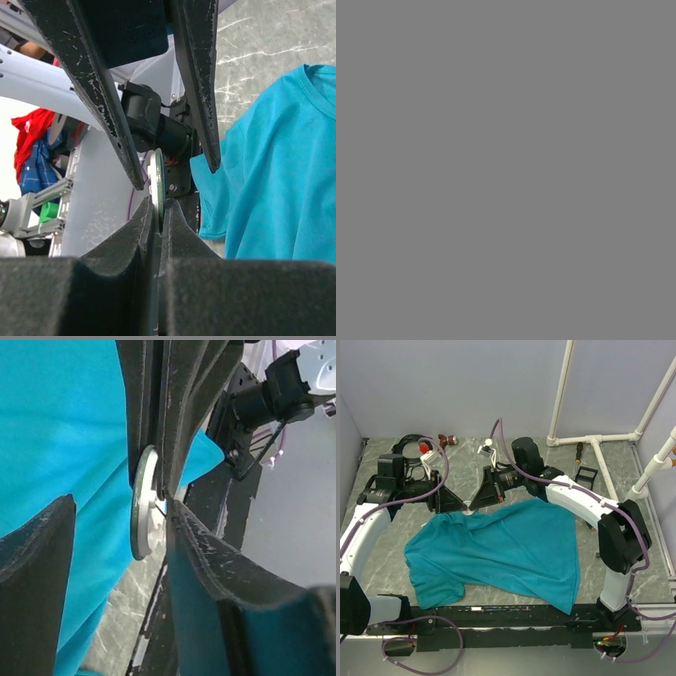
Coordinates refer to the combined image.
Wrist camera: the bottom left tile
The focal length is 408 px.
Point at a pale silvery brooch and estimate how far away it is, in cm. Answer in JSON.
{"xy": [145, 513], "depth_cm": 14.1}
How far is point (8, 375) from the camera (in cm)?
40.4
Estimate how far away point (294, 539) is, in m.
0.67
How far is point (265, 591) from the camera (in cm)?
6.9
